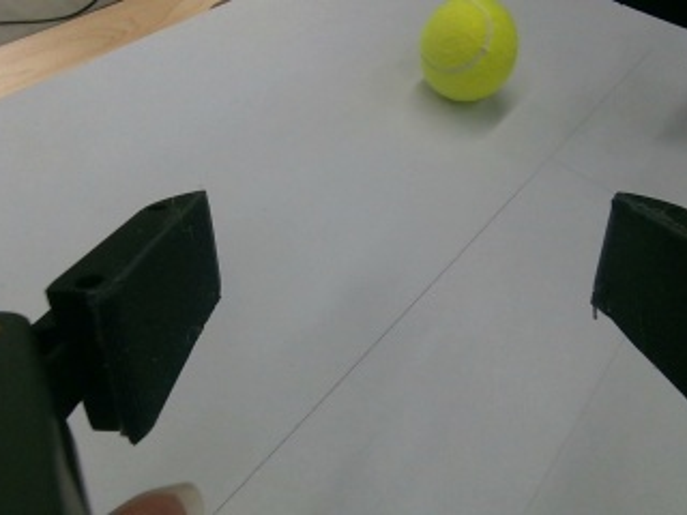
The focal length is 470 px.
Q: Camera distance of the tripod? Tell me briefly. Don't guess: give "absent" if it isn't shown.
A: absent
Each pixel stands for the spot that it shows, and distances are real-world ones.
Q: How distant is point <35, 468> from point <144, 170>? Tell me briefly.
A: Around 0.263 meters.
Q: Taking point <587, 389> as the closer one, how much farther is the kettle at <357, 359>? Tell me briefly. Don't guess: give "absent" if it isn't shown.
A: absent
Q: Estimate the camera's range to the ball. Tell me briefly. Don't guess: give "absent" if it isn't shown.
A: Maybe 0.285 meters.
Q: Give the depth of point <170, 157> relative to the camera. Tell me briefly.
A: Looks like 0.292 meters.
